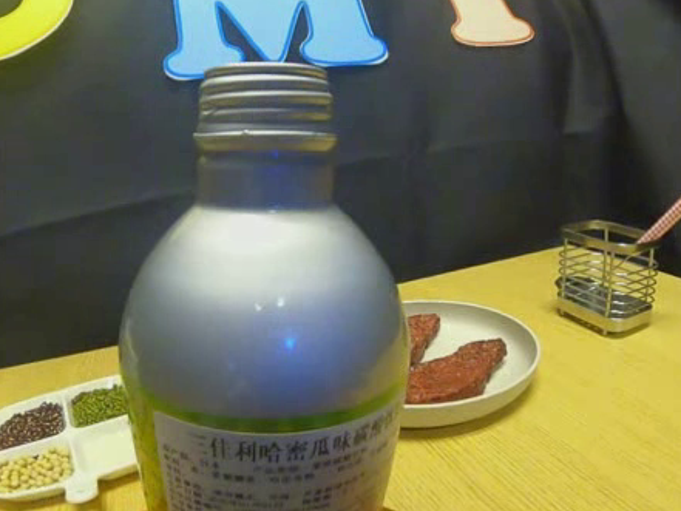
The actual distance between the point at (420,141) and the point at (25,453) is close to 713 mm.
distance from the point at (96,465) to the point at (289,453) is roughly 289 mm
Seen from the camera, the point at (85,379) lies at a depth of 445 mm.
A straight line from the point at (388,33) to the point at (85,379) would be 704 mm long.
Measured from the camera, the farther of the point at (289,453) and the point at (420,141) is the point at (420,141).
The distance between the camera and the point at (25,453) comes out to 299 mm.
